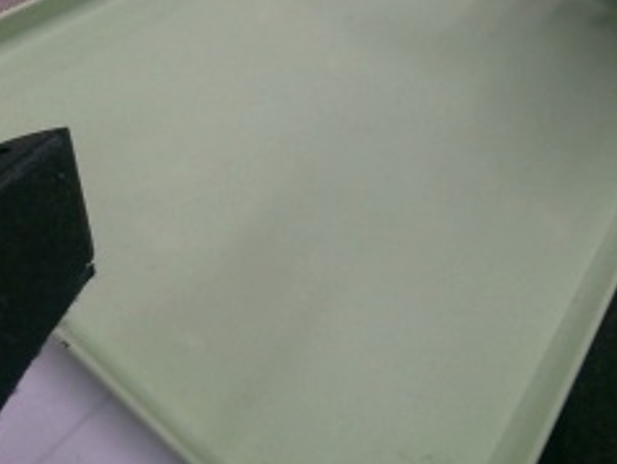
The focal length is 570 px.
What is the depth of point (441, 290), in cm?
21.9
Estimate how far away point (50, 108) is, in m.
0.225
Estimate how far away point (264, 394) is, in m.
0.182
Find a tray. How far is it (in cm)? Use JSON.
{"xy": [368, 100], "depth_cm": 26.8}
